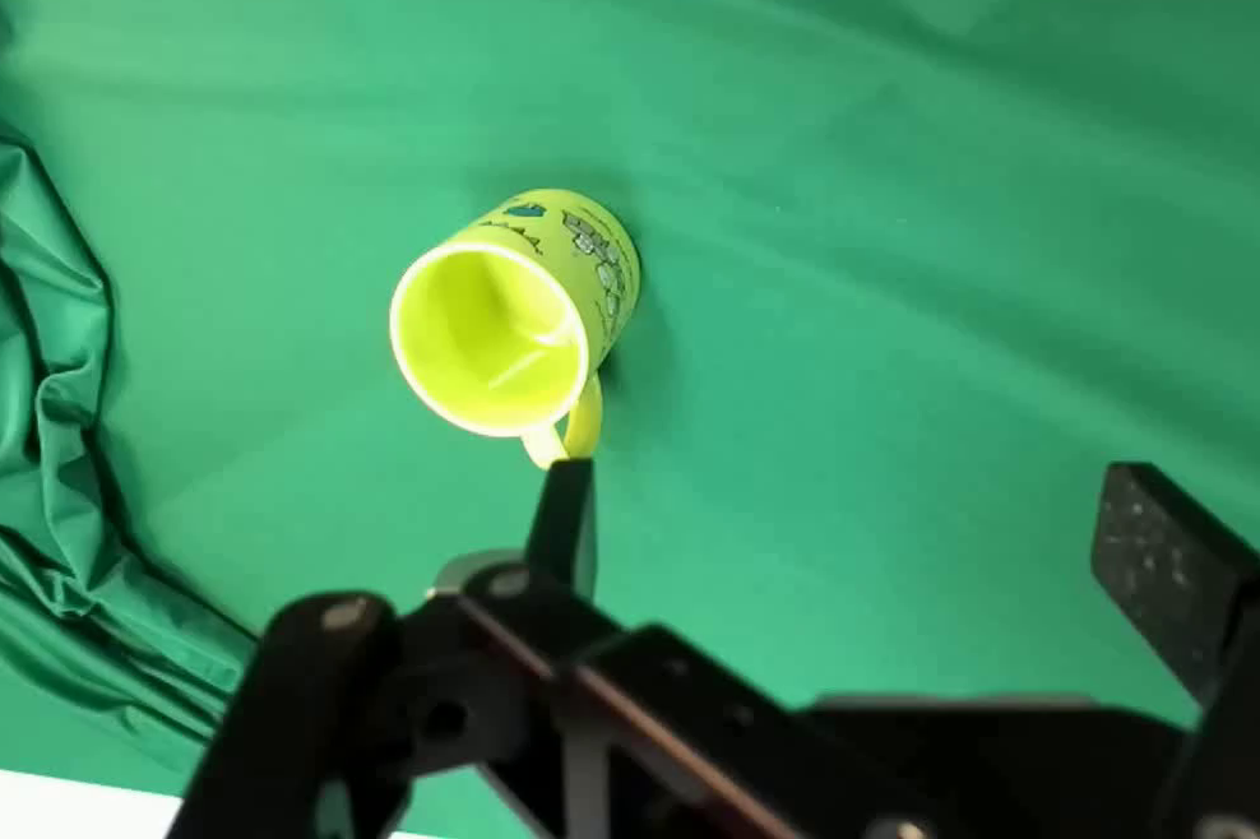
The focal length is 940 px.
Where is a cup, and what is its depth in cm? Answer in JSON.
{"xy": [515, 299], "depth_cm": 47.1}
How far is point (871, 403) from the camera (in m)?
0.462
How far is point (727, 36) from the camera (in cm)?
40.4
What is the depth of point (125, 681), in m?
0.624
